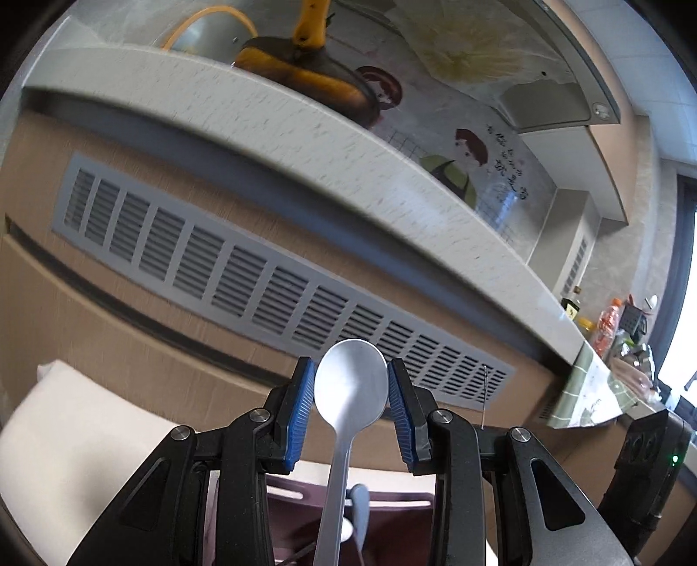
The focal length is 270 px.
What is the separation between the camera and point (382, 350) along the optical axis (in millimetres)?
252

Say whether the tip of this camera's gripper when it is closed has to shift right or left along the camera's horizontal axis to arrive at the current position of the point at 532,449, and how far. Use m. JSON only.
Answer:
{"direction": "right", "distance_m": 0.052}

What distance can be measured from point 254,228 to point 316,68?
27.9cm

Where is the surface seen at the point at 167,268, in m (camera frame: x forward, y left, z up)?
(0.182, 0.148, 0.021)

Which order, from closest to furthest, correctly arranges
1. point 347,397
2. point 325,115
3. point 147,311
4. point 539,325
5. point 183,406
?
point 347,397 < point 325,115 < point 147,311 < point 183,406 < point 539,325

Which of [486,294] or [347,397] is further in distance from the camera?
[486,294]

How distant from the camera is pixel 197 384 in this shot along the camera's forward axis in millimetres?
220

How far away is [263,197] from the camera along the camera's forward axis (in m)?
0.188

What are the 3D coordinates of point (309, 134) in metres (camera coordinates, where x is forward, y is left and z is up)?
(0.157, 0.027, 0.108)

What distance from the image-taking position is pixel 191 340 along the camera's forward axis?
0.208m

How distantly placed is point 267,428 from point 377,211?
0.159m

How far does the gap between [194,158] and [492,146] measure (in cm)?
100.8

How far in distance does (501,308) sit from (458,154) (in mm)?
749

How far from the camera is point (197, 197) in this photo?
6.82 inches

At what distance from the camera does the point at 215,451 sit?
6.2cm

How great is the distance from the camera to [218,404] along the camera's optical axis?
232 mm

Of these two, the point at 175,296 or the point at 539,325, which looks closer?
the point at 175,296

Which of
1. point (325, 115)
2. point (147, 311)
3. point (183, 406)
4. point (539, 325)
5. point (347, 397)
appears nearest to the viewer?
point (347, 397)

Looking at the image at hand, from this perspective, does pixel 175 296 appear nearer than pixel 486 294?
Yes

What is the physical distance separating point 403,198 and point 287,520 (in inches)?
9.60

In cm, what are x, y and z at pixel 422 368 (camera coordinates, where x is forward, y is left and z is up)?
(27.3, -7.8, -7.9)

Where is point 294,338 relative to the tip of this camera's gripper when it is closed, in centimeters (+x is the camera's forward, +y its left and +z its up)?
(9.7, 4.8, -0.3)

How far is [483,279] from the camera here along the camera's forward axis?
22.7cm

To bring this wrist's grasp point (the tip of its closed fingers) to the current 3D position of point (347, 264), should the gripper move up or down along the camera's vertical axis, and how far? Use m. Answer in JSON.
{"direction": "up", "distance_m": 0.060}

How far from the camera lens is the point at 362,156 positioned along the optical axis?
0.557 feet

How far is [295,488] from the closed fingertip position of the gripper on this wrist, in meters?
0.100

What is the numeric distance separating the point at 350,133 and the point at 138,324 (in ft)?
0.812
